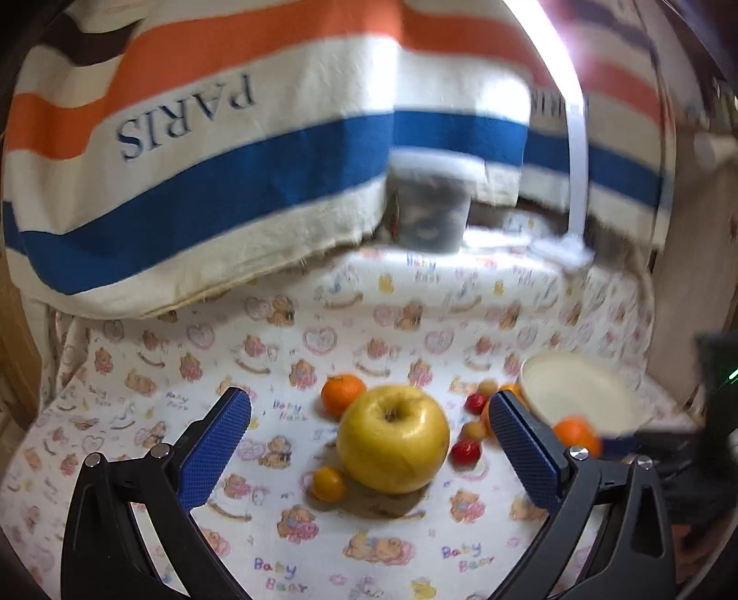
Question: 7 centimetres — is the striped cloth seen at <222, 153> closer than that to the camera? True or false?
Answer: False.

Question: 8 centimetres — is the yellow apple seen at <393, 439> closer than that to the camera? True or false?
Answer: False.

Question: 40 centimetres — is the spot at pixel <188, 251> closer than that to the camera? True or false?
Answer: True.

